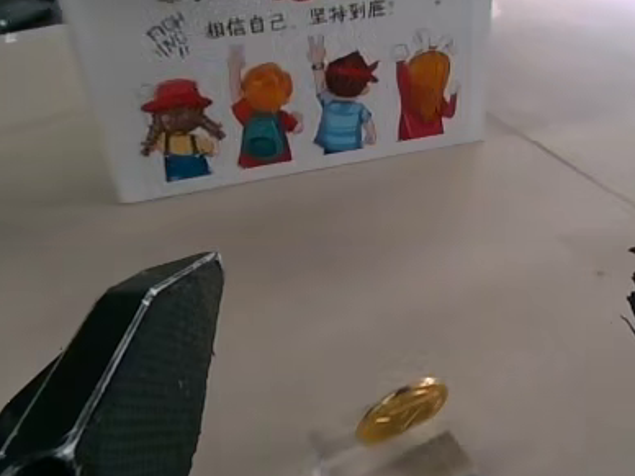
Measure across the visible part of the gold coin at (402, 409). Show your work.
Actual size: about 2.5 cm
Endpoints: (356, 433), (445, 388)
Size in pixels = sqrt((445 - 356)^2 + (433 - 388)^2) = 100 px
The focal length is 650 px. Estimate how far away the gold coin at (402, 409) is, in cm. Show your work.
Depth = focal length * actual size / size in pixels = 650 * 2.5 / 100 = 16.2 cm
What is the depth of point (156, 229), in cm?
25.6
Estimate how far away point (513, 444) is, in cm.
16.4
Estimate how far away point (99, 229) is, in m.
0.262
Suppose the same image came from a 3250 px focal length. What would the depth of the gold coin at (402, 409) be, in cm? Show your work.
Depth = focal length * actual size / size in pixels = 3250 * 2.5 / 100 = 81.2 cm
